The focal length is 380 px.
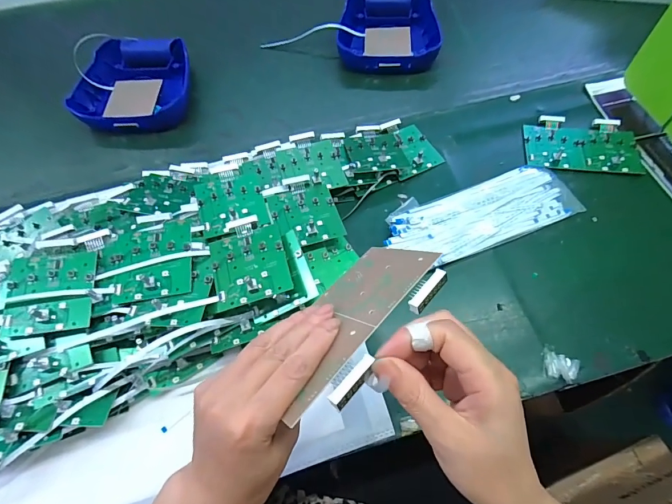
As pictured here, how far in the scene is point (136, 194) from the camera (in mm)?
479

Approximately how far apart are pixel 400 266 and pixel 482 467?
0.137m

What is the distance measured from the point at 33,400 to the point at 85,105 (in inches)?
17.28

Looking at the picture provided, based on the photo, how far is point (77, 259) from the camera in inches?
15.55

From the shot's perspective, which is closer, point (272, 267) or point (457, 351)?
point (457, 351)

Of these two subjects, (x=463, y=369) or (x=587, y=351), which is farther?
(x=587, y=351)

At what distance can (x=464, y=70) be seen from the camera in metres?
0.638

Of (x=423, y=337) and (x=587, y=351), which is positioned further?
(x=587, y=351)

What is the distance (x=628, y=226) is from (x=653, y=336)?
144 mm

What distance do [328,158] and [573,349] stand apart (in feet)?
1.188

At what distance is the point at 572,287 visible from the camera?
1.408 ft

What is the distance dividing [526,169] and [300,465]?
456 millimetres

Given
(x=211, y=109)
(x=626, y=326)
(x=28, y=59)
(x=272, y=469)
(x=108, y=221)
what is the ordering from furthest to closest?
(x=28, y=59) → (x=211, y=109) → (x=108, y=221) → (x=626, y=326) → (x=272, y=469)

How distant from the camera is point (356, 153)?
0.510 metres

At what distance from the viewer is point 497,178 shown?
0.501m

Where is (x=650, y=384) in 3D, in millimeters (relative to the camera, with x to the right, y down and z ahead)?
(890, 375, 1027)

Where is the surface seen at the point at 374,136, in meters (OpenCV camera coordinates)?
(0.056, -0.165, 0.537)

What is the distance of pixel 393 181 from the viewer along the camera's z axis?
1.676ft

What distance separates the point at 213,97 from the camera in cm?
63.0

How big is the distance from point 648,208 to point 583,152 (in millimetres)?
113

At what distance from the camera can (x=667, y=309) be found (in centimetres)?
40.9

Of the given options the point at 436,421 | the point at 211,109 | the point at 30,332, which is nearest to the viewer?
the point at 436,421

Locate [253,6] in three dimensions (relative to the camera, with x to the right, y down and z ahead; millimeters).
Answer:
(-169, -509, 795)
